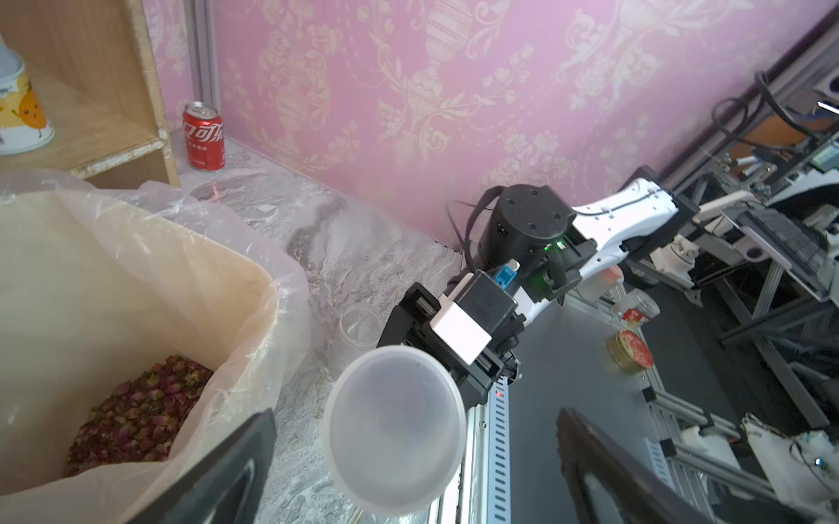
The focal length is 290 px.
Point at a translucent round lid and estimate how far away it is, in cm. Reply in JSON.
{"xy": [403, 477], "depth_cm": 11.4}
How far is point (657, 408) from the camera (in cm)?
69.9
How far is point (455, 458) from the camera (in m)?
0.110
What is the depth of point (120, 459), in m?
0.305
